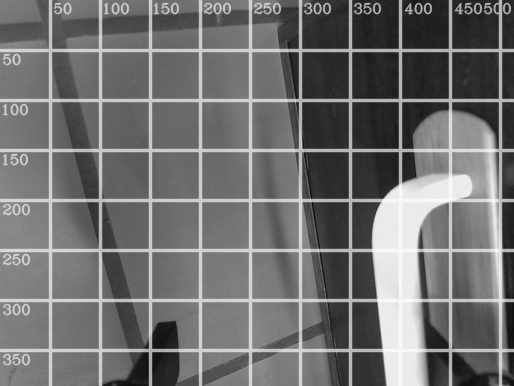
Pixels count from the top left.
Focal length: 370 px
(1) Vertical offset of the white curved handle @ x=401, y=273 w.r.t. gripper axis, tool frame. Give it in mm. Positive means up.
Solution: 34
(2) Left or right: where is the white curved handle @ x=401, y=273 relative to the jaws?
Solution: right
